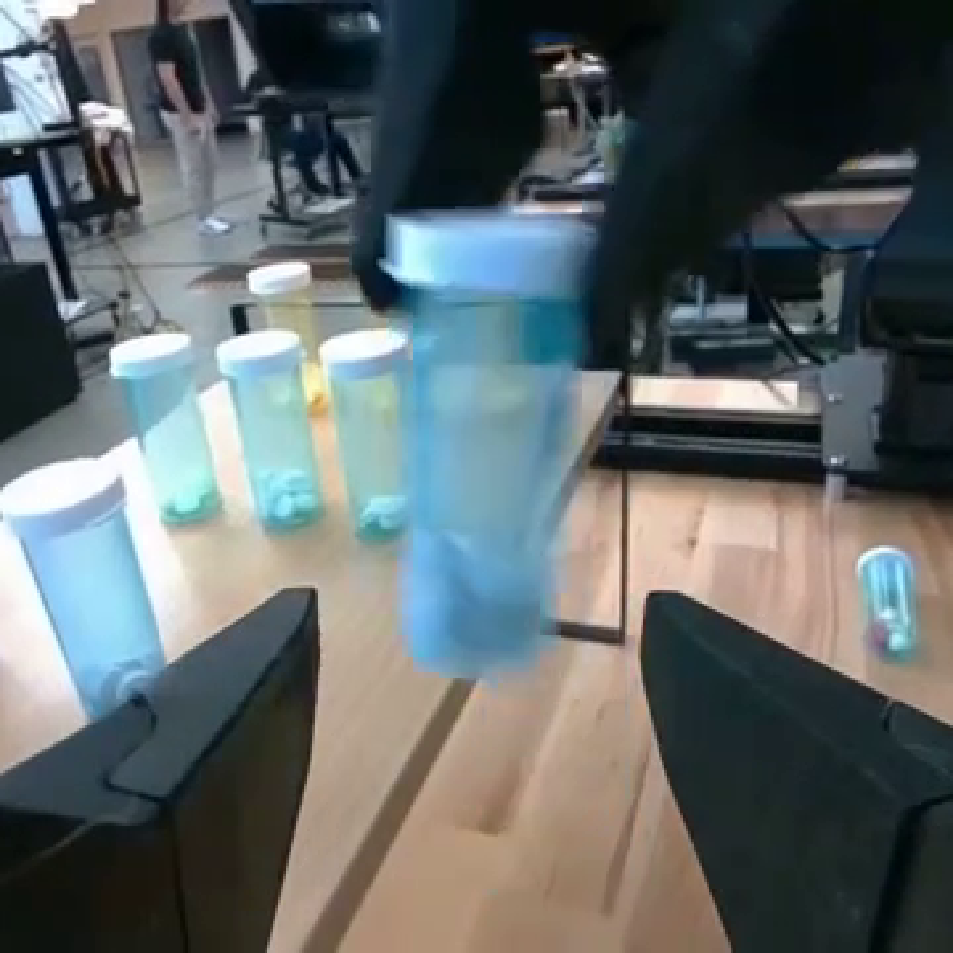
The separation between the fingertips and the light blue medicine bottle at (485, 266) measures 4.7 centimeters.
